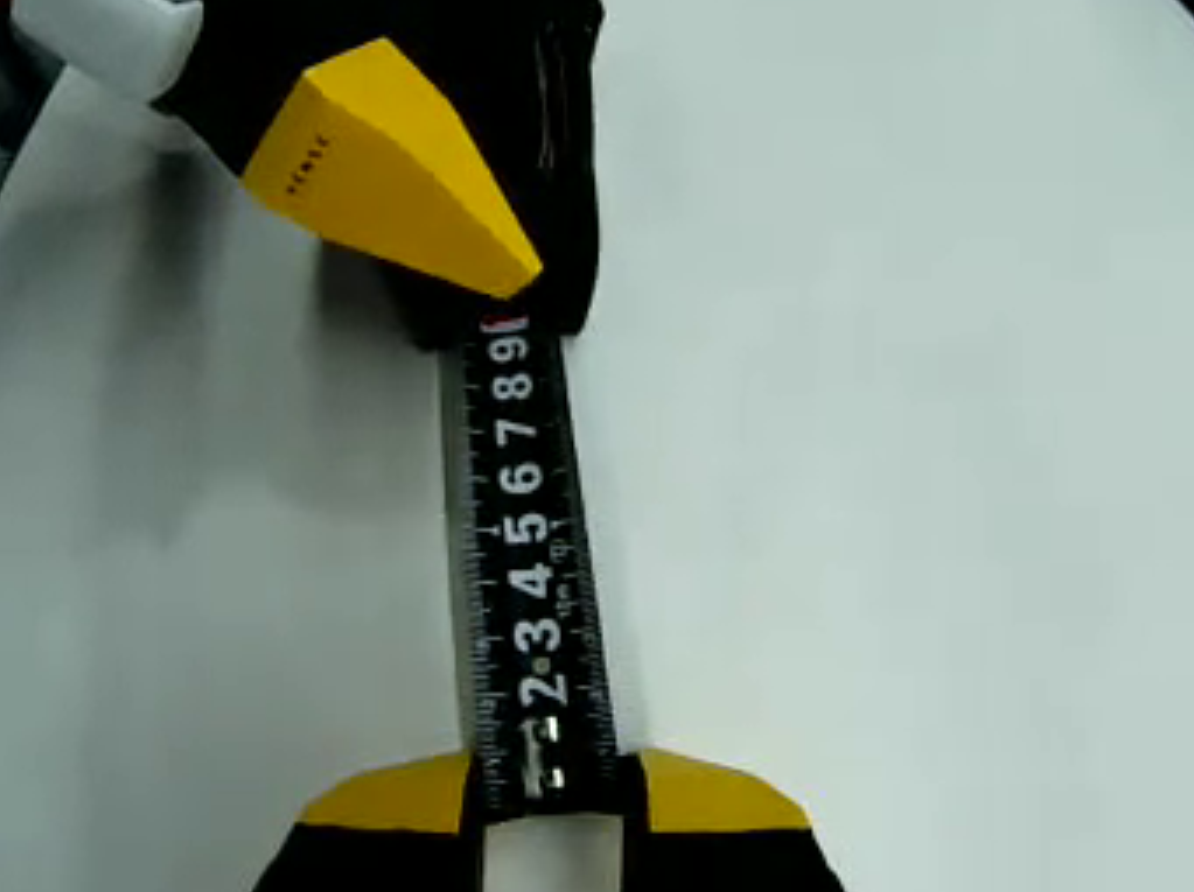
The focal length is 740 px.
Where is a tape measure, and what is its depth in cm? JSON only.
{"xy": [540, 722], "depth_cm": 10.7}
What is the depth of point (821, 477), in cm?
15.4
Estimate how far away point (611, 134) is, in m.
0.208
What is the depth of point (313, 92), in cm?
9.9
